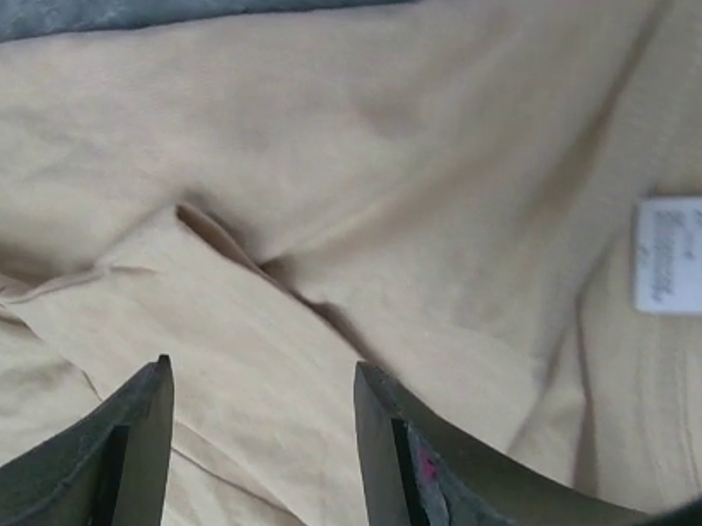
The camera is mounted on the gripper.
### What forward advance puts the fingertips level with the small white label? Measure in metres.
0.039 m.

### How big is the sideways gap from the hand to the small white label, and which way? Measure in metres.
Right by 0.114 m.

